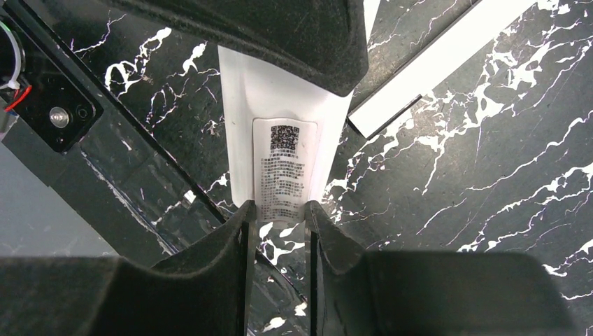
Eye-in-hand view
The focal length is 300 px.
### Going by depth from the camera, is the printed label at (283, 150) the nearer one relative to the long narrow white bar at (433, 70)? Yes or no?
Yes

### Taking depth into account, what's the distance between the printed label at (283, 150) and the long narrow white bar at (433, 70)? Tell me briefly.
6.1 inches

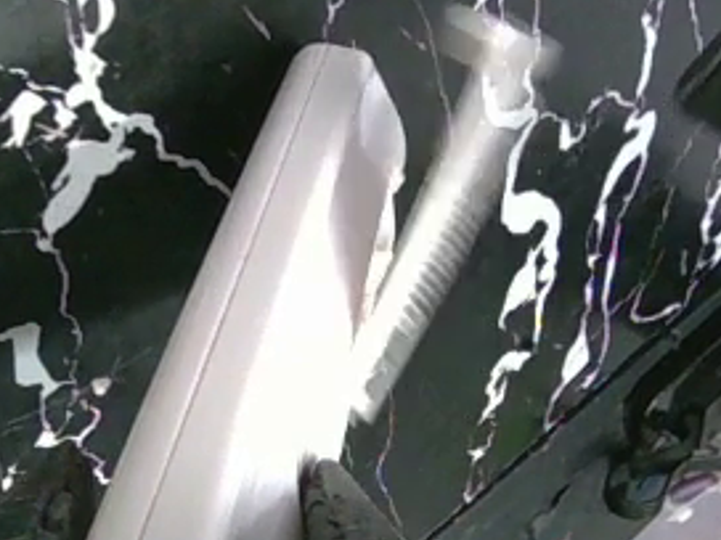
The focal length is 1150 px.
### Going by depth from the camera, is the point at (393, 59) the nearer one relative to the remote control at (271, 300)? Yes or no?
No

### Taking depth into account, what's the distance between the remote control at (271, 300) and the point at (311, 152)? Tell me briefly.
1.4 inches

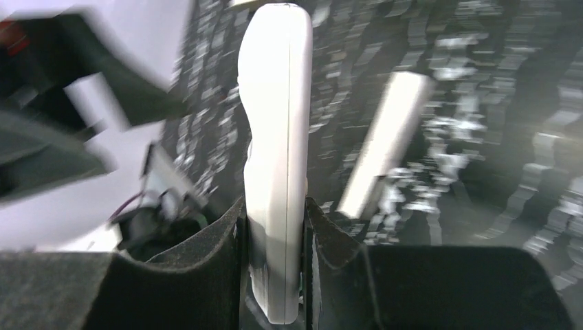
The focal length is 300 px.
### Going by depth from the camera, is the remote control at (275, 158) the nearer one relative to the point at (485, 284)? Yes or no?
No

### Taking depth into account, what's the distance between the remote control at (275, 158) and the point at (421, 19)? Tell me briefly.
11.1 inches

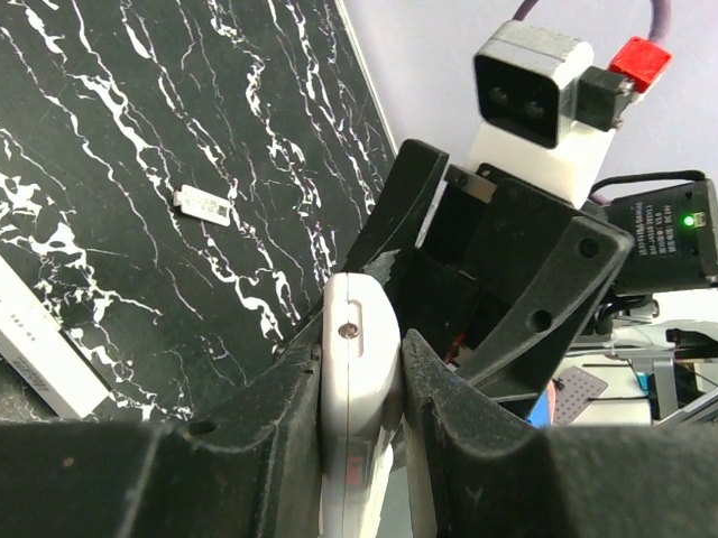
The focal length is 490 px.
### Going by depth from the camera, is the narrow white bar at (0, 308) the nearer one relative to the remote at (359, 337)? Yes or no?
No

### Taking depth into account, what's the distance between the narrow white bar at (0, 308) and the remote at (359, 337)? Tell me briefly.
9.6 inches

